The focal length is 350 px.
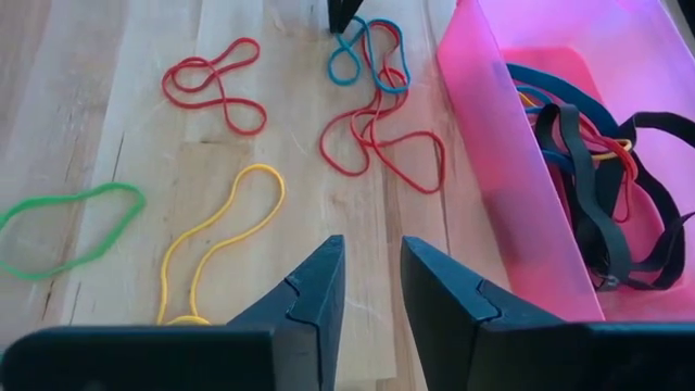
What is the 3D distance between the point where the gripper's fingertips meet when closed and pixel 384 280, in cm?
12.1

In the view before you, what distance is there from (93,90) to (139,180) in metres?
0.067

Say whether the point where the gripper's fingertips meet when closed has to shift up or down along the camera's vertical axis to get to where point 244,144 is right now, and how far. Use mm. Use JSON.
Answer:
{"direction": "up", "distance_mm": 51}

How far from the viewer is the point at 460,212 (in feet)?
0.833

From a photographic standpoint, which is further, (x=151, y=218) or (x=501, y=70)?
(x=501, y=70)

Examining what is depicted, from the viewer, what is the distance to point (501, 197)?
0.249 m

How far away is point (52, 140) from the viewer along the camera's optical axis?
0.202 meters

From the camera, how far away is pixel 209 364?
35 millimetres

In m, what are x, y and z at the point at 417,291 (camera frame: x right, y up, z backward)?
(0.018, -0.025, -0.090)

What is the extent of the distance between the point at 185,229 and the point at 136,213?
2.8 cm

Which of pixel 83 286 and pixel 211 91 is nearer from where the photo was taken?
pixel 83 286

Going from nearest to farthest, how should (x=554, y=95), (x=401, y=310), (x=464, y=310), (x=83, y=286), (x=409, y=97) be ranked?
(x=464, y=310), (x=83, y=286), (x=401, y=310), (x=409, y=97), (x=554, y=95)

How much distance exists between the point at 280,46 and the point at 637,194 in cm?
32.4

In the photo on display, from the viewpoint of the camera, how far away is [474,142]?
0.873ft

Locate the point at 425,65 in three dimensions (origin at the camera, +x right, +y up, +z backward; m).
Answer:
(0.065, 0.107, -0.292)

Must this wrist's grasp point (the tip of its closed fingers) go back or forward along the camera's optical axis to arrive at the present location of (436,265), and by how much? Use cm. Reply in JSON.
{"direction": "back", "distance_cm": 2.5}

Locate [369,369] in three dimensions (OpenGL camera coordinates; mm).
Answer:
(13, -101, -204)

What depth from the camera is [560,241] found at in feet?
0.657

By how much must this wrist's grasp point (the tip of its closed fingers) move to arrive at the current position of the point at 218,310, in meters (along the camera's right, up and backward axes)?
(-0.081, -0.045, -0.085)

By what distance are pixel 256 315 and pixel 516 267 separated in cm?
22.3

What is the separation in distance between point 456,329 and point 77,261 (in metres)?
0.201

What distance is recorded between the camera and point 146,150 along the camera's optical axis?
0.213 metres

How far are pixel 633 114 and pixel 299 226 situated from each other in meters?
0.316

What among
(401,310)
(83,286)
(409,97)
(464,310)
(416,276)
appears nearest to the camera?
(464,310)

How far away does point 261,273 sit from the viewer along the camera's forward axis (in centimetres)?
20.6

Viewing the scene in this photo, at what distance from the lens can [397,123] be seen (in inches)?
10.47

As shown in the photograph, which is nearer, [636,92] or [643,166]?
[643,166]
